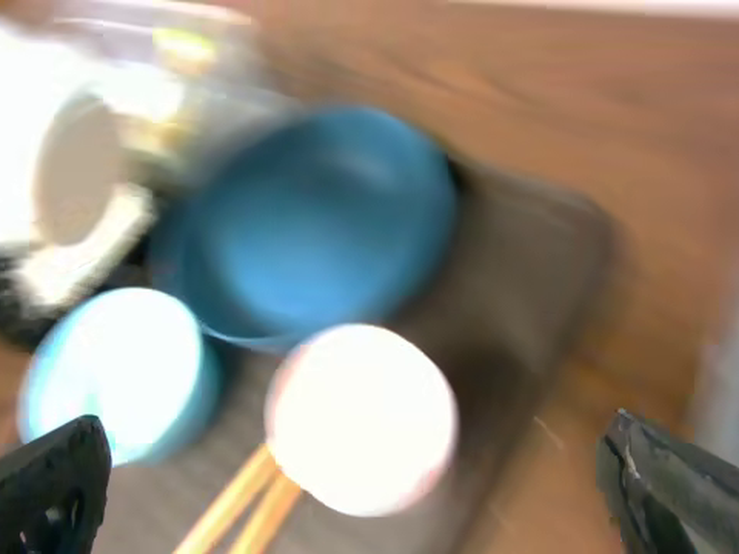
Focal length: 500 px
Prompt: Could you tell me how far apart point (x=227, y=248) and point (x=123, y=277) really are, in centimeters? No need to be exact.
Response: Roughly 11 cm.

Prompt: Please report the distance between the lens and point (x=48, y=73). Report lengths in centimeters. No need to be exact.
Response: It's roughly 14 cm from the lens.

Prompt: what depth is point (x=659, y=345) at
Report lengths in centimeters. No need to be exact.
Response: Somewhere near 29 cm.

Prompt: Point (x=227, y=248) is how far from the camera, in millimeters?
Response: Roughly 398 mm from the viewpoint.

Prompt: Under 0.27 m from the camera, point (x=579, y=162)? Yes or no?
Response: No.

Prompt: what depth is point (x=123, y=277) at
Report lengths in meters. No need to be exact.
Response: Looks like 0.43 m.

